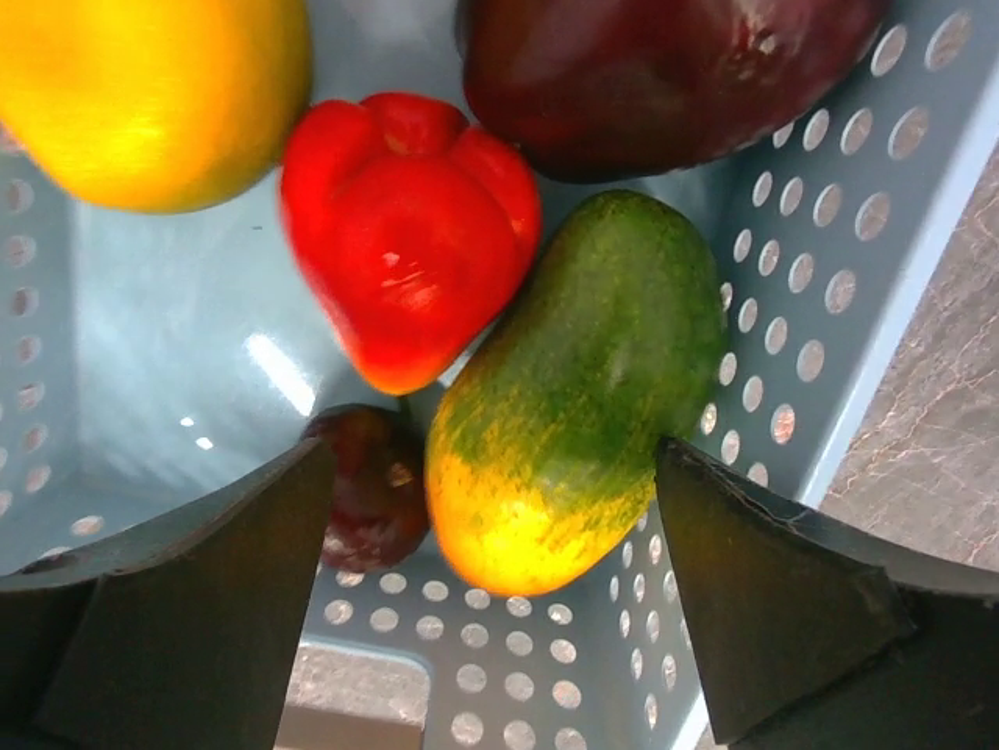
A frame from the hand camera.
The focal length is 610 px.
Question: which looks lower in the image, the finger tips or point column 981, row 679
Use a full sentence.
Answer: In the image, point column 981, row 679 appears lower than the finger tips.

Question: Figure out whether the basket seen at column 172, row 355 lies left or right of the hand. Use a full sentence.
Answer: The basket lies to the gripper's left.

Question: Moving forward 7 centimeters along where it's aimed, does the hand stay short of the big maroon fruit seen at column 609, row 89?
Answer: no

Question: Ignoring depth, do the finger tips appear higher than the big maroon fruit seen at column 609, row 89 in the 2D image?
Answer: No.

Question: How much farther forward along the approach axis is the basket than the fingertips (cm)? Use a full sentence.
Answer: For the fingertips to be even with the basket, the arm must advance 4.8 centimeters.

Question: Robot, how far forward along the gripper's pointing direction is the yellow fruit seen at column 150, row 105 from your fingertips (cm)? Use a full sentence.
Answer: Projected onto the approach axis, the distance from the fingertips to the yellow fruit seen at column 150, row 105 comes to 3.4 centimeters.

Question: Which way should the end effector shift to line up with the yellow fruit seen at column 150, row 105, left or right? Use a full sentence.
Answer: The lateral correction needed for the yellow fruit seen at column 150, row 105 is to the left.

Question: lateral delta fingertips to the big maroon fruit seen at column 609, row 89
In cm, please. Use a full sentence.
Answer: The side offset from the fingertips to the big maroon fruit seen at column 609, row 89 works out to 2.2 centimeters right.

